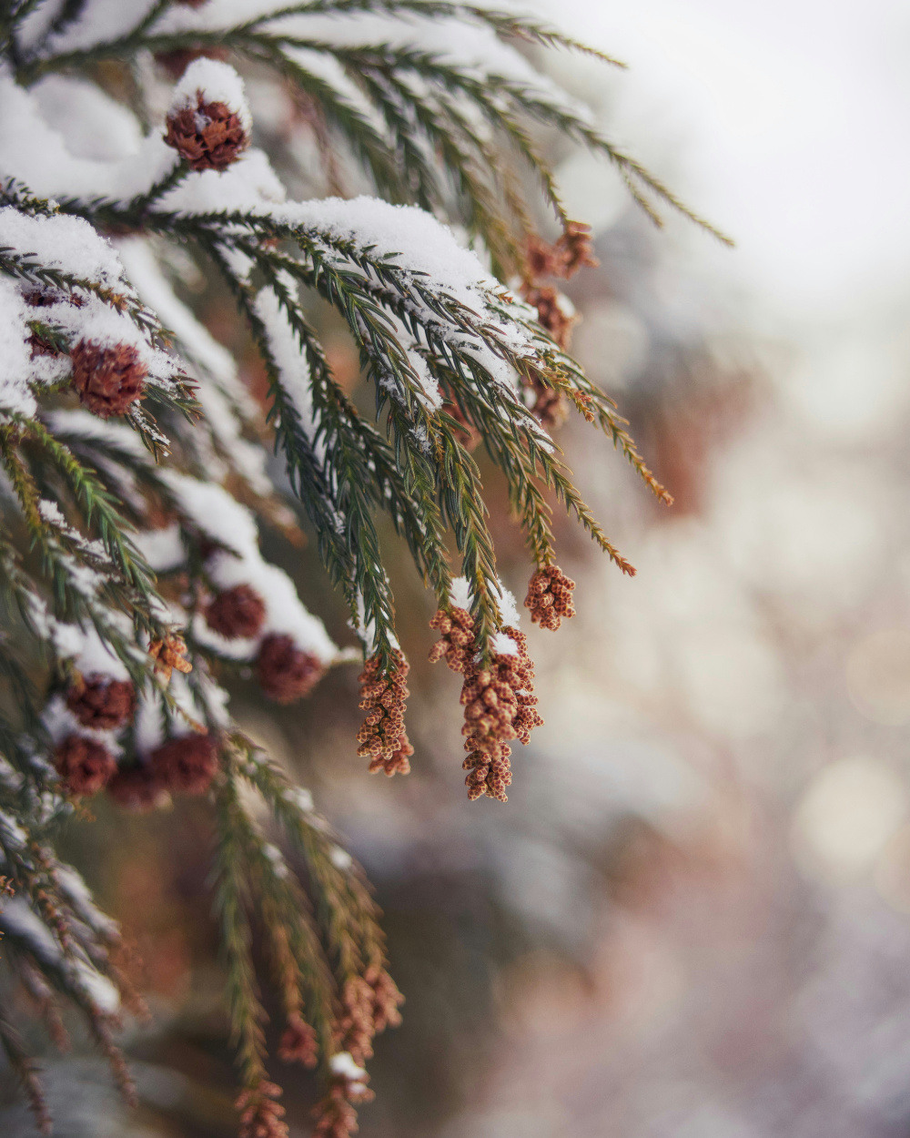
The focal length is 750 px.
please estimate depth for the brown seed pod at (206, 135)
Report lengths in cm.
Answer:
I'd say 19.3 centimetres.
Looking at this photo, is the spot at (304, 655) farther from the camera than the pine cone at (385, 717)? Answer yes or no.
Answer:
yes
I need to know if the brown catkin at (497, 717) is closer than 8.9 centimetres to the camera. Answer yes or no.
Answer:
no
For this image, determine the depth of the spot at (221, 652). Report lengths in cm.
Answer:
The depth is 27.3 centimetres.
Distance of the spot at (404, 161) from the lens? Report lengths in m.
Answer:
0.261 metres from the camera.
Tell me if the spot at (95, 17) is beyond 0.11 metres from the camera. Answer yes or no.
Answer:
yes
